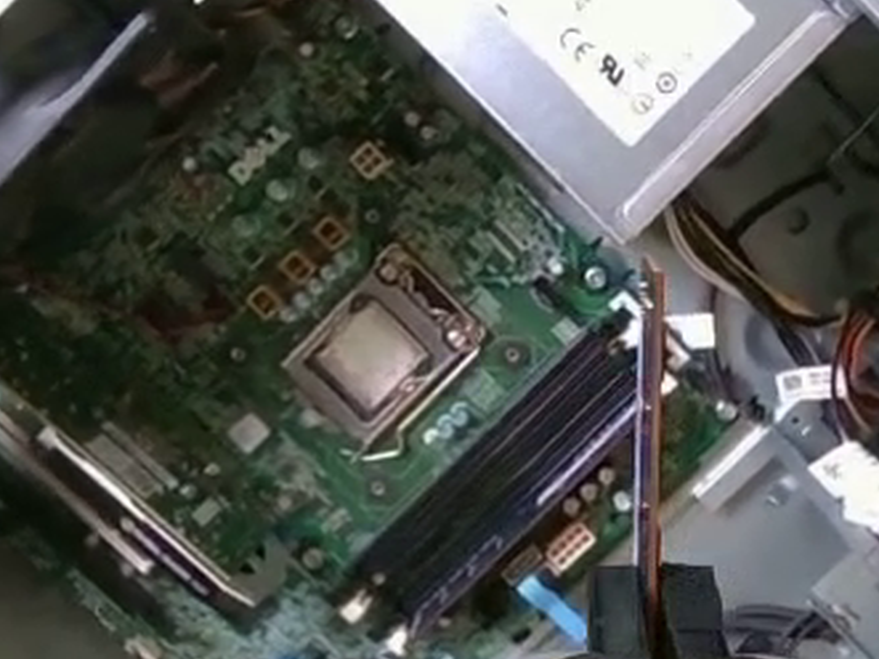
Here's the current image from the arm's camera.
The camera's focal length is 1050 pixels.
(1) Is the processor socket located at (397, 338) more than 10cm in width? Reply YES or NO.
Solution: NO.
(2) Report the depth value at the processor socket located at (397, 338).
Solution: About 40.0cm.
